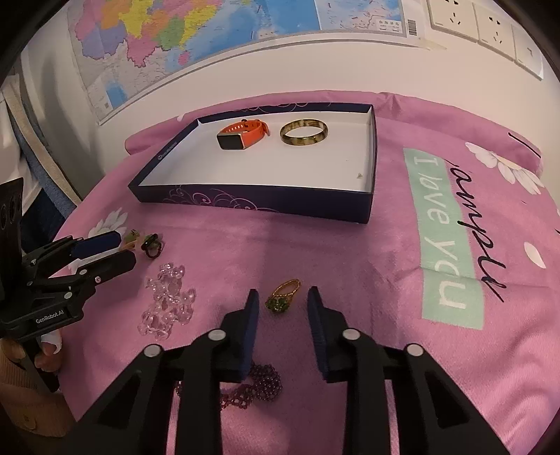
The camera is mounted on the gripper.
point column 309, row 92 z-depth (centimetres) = 29.6
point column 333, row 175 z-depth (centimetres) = 19.6
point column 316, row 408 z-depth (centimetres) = 8.6
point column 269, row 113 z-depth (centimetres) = 28.5
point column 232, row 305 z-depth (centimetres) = 13.7
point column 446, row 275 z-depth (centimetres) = 11.2
